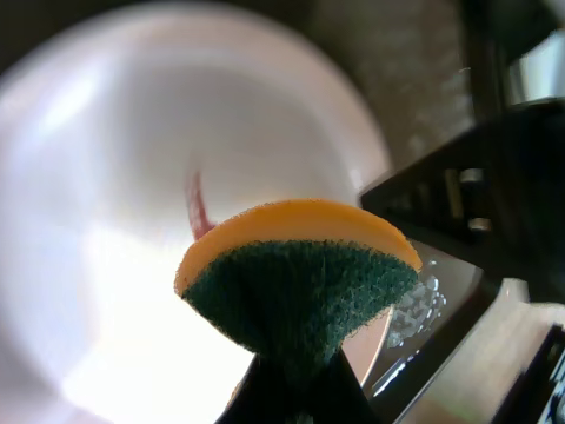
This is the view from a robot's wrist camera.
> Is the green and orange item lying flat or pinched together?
It is pinched together at its lower end.
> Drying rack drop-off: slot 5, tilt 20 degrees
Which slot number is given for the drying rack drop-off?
The drop-off is slot 5.
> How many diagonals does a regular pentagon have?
A regular pentagon has five diagonals.
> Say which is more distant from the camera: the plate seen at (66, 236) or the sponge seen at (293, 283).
The plate
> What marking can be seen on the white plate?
A red streak
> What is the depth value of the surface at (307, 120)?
7.6 in
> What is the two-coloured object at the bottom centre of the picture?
A sponge
